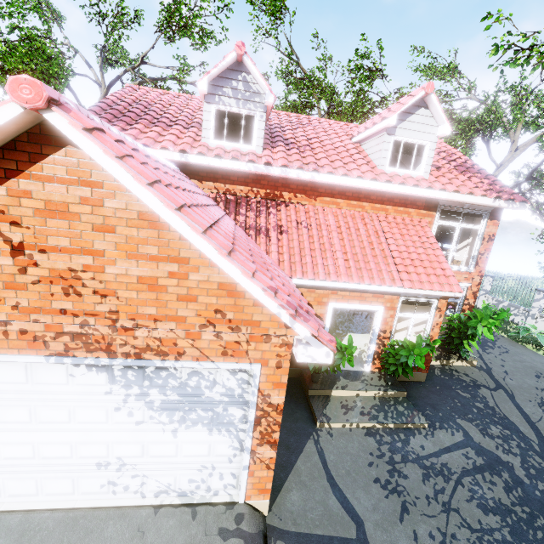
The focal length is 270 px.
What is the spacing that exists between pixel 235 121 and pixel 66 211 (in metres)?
7.10

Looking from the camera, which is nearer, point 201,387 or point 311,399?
point 201,387

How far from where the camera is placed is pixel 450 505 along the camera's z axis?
5.21m

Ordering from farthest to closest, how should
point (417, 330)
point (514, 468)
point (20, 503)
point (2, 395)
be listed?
point (417, 330)
point (514, 468)
point (20, 503)
point (2, 395)

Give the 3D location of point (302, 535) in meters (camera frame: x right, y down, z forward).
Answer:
(0.49, 4.29, 4.43)

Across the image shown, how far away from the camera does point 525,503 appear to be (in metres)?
5.43

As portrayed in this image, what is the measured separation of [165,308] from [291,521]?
426 cm

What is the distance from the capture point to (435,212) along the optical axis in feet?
33.1

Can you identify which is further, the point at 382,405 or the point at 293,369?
the point at 293,369

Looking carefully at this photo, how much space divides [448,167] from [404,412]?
9.47 metres

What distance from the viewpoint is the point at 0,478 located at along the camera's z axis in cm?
397

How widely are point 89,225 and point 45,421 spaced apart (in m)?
2.93

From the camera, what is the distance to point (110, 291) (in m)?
3.43

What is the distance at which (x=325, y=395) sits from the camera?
7.71m

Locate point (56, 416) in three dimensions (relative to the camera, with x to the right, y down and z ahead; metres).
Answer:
(-3.05, 2.04, 3.85)

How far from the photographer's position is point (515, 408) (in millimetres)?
8430

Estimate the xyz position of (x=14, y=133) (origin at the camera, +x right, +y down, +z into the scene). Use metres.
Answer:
(-2.70, -1.45, 2.86)

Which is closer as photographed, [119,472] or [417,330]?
[119,472]

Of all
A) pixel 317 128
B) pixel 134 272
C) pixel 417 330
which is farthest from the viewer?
pixel 317 128

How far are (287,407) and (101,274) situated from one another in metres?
5.87

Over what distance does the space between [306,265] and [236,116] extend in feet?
17.5

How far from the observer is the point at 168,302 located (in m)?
3.55

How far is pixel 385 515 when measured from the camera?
488 centimetres
